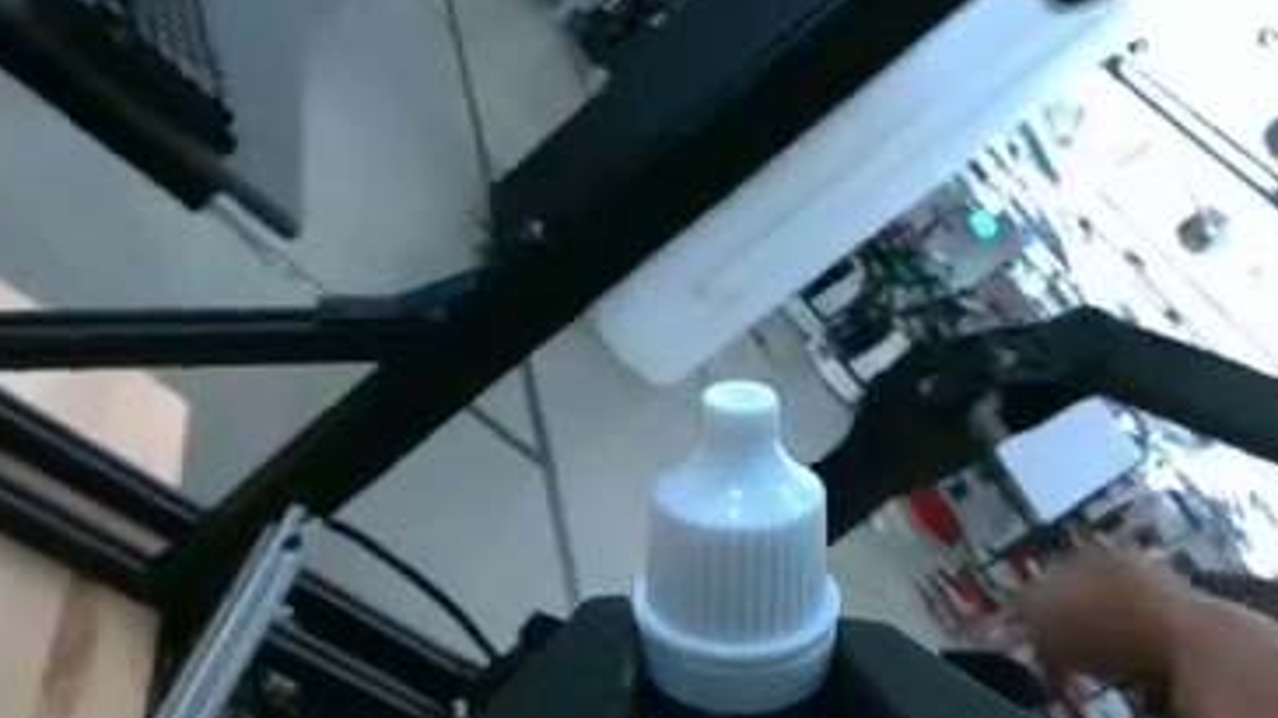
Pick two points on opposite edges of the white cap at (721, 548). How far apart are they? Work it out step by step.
Physical span ≈ 1.4 cm
Opposite edges: (649, 548), (824, 548)
Span in pixels = 824 - 649 = 175 px
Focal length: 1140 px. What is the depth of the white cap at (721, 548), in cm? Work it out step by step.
Distance from the camera = focal length * physical span / span in pixels = 1140 * 1.4 / 175 = 9.1 cm
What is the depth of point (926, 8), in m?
0.45
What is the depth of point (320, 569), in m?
0.72
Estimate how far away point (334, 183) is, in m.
3.31
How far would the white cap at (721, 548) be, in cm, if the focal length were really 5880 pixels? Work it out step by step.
Distance from the camera = focal length * physical span / span in pixels = 5880 * 1.4 / 175 = 47.0 cm
